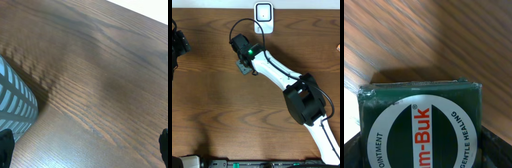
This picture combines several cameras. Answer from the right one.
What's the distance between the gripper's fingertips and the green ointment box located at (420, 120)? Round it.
3 centimeters
